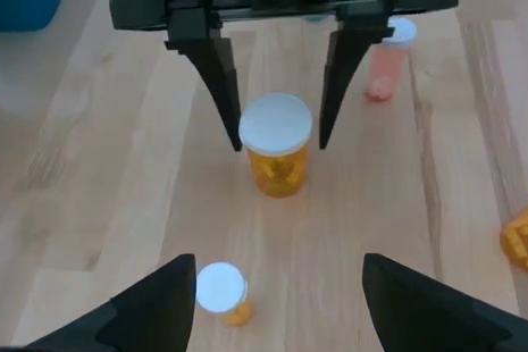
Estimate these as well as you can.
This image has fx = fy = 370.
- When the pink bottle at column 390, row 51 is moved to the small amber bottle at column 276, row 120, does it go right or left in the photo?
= left
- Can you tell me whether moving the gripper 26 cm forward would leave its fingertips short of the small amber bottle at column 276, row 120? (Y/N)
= N
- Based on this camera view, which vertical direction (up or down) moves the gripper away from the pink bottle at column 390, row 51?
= down
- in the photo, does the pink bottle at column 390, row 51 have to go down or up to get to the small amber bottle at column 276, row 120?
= down
